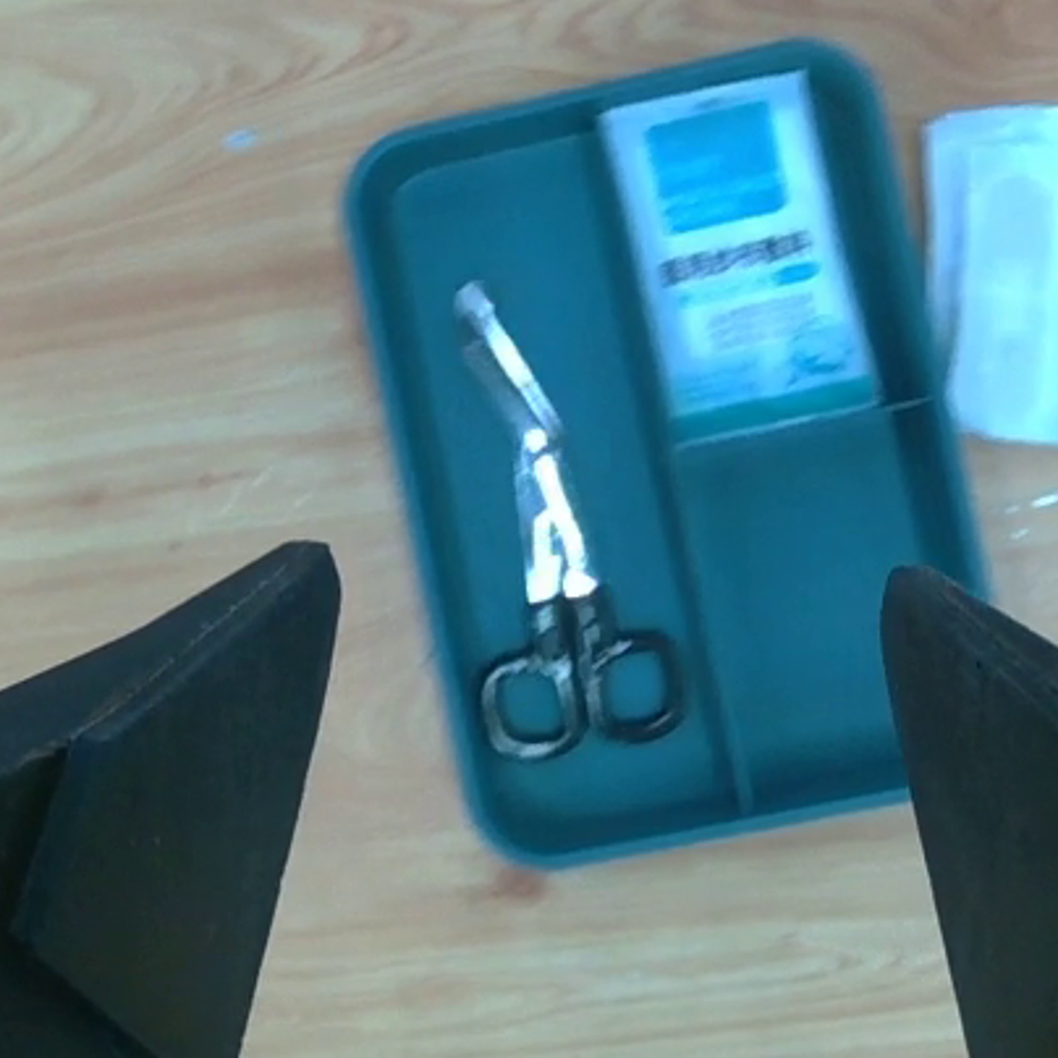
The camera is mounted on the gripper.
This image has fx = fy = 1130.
<question>If something is placed just right of the white pouch in the picture, is it on the side of the white pouch that faces the blue-and-white packet located at (731, 252)?</question>
<answer>no</answer>
<question>Tap the white pouch on its side farthest from the blue-and-white packet located at (731, 252). Does it scoot right or left as the camera sees it?</question>
<answer>left</answer>
